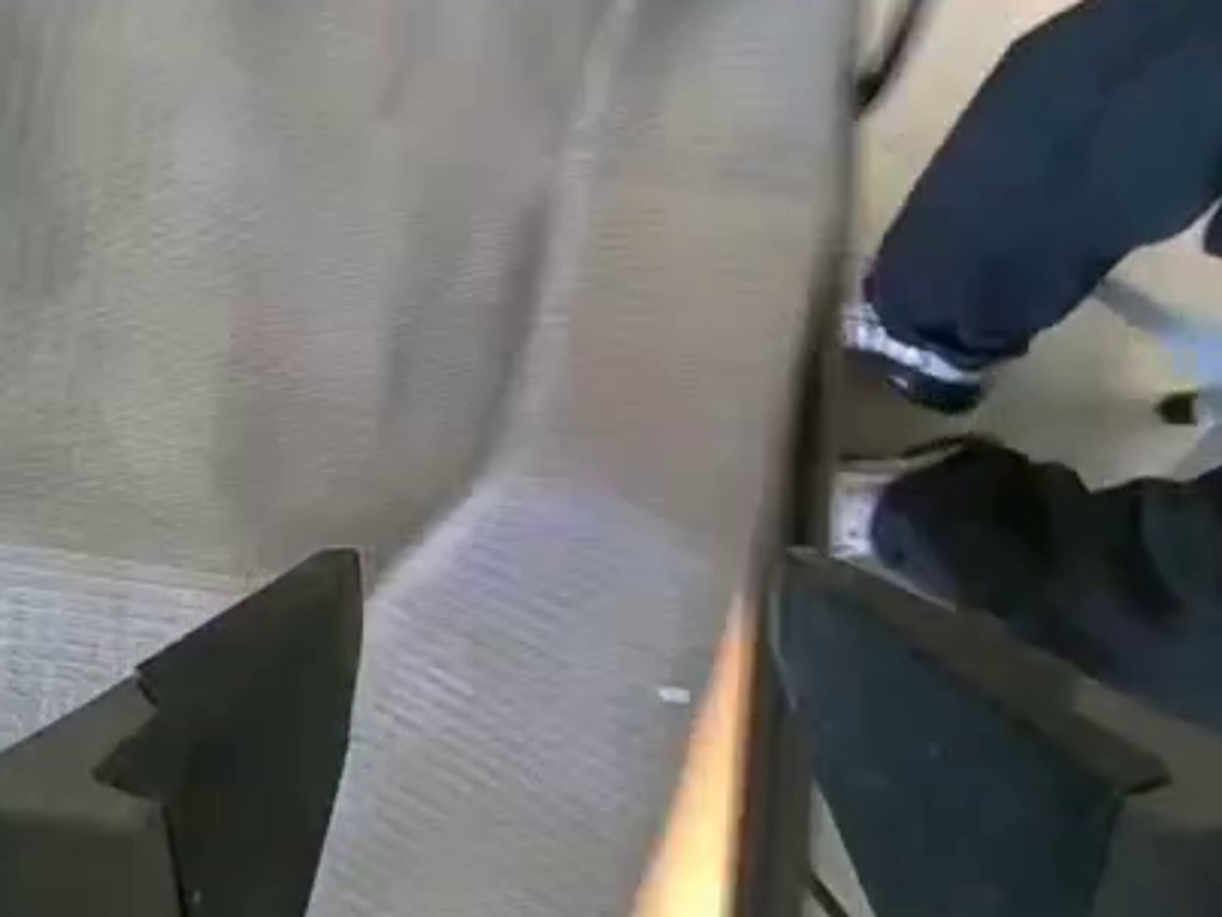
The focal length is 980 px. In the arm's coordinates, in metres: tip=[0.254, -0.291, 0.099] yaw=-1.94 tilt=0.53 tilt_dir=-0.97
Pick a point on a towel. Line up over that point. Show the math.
Towel: at (113, 264)
Spot straight below the gripper: (381, 551)
Gap right in the picture ≈ -0.053 m
Gap up in the picture ≈ 0.057 m
Picture right, in the arm's axes = (cos(yaw), sin(yaw)) = (cos(-1.94), sin(-1.94)) = (-0.361, -0.933)
Picture up, in the arm's axes = (-sin(yaw), cos(yaw)) = (0.933, -0.361)
Move = gap right × picture right + gap up × picture up = -0.053 × (-0.361, -0.933) + 0.057 × (0.933, -0.361) = (0.072, 0.029) m
New position = tip + move = (0.254, -0.291) + (0.072, 0.029) = (0.326, -0.262) m
Distance to move = √(0.072² + 0.029²) = 0.078 m
Lined up to begin with (within 0.02 m)? 0.078 ≥ 0.02, so no
